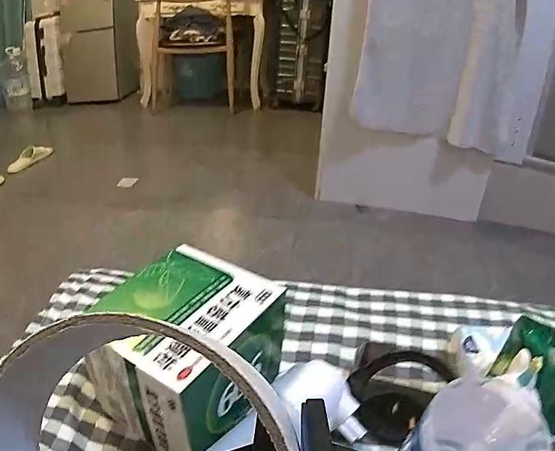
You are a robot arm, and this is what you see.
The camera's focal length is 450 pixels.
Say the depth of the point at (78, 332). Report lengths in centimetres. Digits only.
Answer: 10
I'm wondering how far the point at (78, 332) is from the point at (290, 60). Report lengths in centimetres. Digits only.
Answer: 255
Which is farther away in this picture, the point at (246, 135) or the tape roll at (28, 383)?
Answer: point at (246, 135)
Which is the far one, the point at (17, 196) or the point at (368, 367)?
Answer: point at (17, 196)
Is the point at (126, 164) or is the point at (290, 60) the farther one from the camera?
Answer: point at (290, 60)
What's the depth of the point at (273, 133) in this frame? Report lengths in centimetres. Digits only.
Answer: 218
